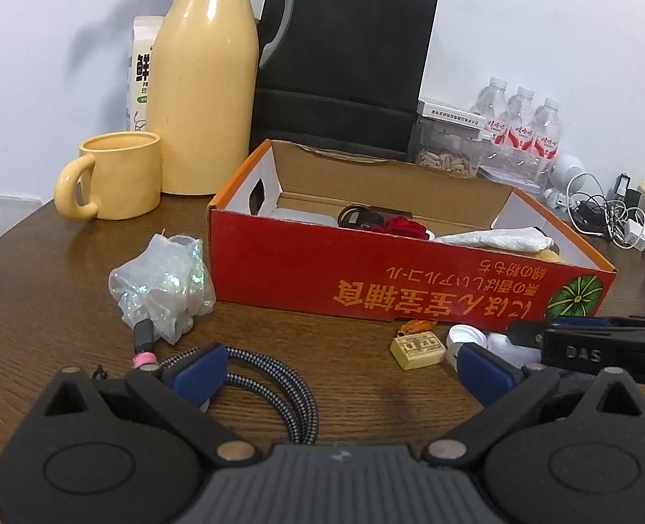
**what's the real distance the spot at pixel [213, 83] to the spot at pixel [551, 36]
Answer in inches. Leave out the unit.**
24.9

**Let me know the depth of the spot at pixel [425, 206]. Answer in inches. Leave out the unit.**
17.6

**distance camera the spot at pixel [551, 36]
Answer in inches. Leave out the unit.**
19.5

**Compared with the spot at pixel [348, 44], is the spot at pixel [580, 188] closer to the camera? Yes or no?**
No

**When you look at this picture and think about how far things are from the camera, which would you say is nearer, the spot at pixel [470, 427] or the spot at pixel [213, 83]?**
spot at pixel [470, 427]

